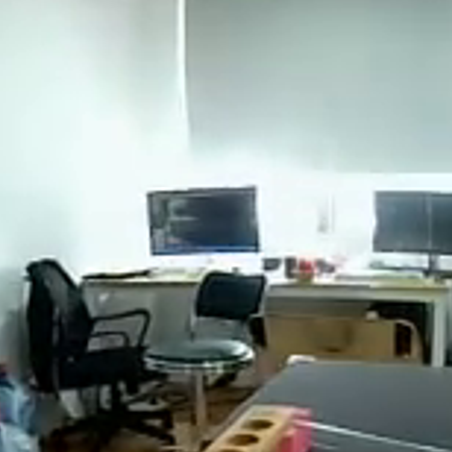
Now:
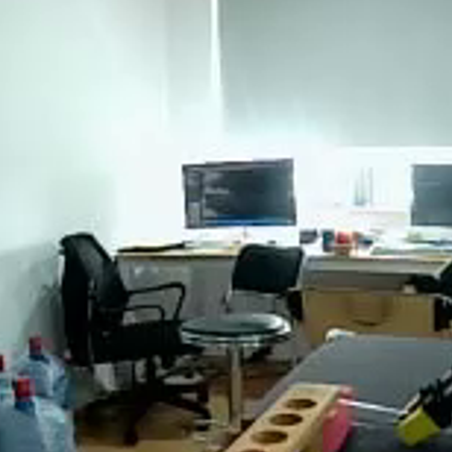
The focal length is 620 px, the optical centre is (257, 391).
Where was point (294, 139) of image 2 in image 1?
[259, 166]
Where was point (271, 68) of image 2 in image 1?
[238, 96]
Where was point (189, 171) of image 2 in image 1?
[154, 198]
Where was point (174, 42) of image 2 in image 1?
[142, 68]
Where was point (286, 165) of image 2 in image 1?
[250, 193]
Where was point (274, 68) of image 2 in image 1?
[241, 96]
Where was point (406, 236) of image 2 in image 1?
[369, 262]
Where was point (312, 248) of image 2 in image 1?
[275, 274]
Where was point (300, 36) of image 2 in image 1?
[266, 64]
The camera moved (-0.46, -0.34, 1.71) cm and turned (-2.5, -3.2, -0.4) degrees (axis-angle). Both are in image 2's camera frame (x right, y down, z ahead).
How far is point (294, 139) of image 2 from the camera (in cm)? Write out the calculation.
In image 1: (259, 166)
Lens distortion: too large to triangulate
Depth: about 285.4 cm
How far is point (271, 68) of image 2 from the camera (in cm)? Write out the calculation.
In image 1: (238, 96)
Lens distortion: too large to triangulate
Depth: about 278.4 cm
